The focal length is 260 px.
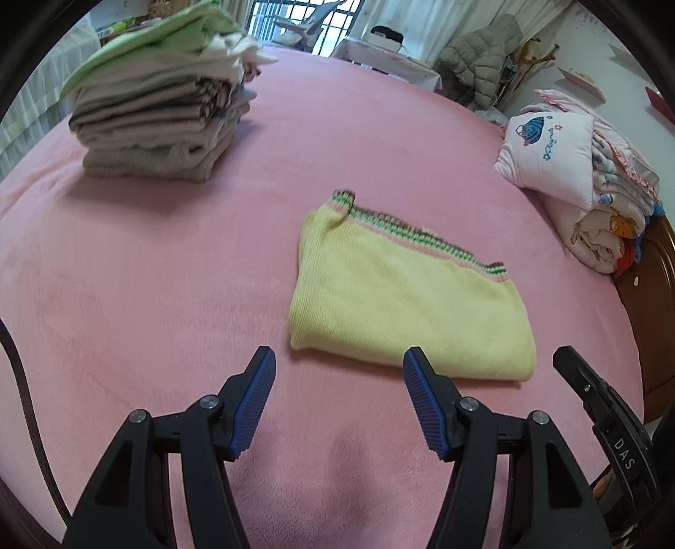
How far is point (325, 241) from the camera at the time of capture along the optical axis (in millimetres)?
260

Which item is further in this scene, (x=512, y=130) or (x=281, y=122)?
(x=512, y=130)

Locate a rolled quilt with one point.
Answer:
[612,224]

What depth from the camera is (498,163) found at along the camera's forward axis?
28.08 inches

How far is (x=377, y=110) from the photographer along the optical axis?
59.8cm

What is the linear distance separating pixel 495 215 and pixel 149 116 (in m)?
0.65

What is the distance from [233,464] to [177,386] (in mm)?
75

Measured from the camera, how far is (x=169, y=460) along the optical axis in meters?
0.13

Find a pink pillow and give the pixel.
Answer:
(549,156)

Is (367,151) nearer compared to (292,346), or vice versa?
(292,346)

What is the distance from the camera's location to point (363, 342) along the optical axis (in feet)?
0.66

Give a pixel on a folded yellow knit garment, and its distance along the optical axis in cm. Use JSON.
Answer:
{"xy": [405, 304], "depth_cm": 24.8}

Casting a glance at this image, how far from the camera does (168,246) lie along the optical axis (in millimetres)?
227

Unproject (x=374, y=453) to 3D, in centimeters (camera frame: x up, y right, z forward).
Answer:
(-13.9, 3.2, 18.2)

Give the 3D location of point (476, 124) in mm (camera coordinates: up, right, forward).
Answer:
(818, 708, 984)

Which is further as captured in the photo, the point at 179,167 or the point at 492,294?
the point at 492,294

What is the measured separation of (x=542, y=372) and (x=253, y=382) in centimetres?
42.9

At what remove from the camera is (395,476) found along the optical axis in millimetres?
174

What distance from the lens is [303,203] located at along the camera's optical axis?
316 mm

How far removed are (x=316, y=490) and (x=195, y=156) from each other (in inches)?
14.69

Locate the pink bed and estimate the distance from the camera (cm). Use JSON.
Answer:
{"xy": [169, 270], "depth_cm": 21.5}
